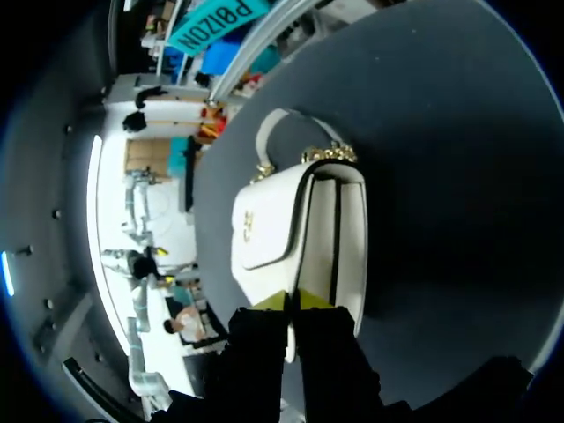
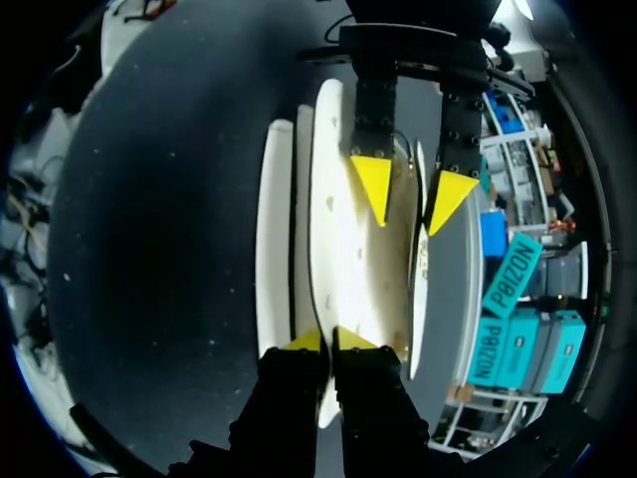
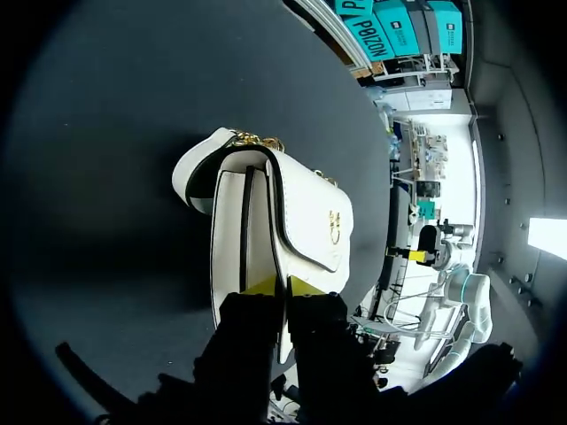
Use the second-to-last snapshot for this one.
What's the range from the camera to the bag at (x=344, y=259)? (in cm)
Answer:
I'd say 12.8 cm.
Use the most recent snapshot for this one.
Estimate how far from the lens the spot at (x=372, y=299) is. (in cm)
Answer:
That's 405.5 cm.
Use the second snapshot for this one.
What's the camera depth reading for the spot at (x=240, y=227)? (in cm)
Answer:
12.0 cm or so.
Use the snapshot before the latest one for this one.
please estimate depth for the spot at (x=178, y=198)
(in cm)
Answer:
Roughly 9.5 cm.
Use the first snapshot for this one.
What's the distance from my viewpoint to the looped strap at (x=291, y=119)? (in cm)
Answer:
The depth is 23.1 cm.
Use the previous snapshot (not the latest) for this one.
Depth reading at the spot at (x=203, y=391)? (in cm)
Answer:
Around 9.2 cm.
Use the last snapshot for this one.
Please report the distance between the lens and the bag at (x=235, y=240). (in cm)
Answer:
12.1 cm or so.
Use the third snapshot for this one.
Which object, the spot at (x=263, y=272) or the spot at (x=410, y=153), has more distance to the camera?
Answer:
Looks like the spot at (x=410, y=153).
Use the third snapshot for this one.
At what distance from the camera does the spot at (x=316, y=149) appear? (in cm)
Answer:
Close to 27.1 cm.
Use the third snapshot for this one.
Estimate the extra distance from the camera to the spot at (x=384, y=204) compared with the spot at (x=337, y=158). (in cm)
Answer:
It's 33.0 cm deeper.
